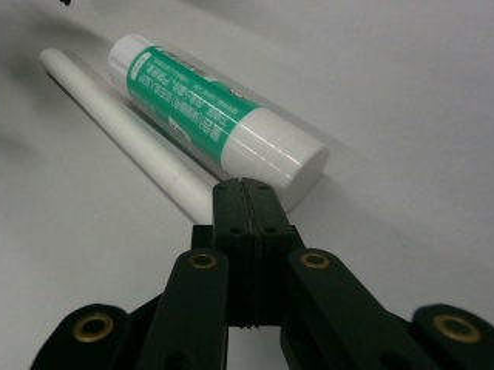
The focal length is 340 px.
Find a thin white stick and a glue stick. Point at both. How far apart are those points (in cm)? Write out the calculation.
Thin white stick: pixel (173, 176), depth ≈ 12.3 cm
Glue stick: pixel (263, 150), depth ≈ 10.3 cm
Gap across the image ≈ 3.0 cm
Depth gap = 12.3 - 10.3 = 2.0 cm
Distance = √(gap across the image² + depth gap²) = √(3.0² + 2.0²) = 3.6 cm
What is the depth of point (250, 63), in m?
0.147
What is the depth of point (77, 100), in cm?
15.9
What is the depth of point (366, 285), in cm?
10.2
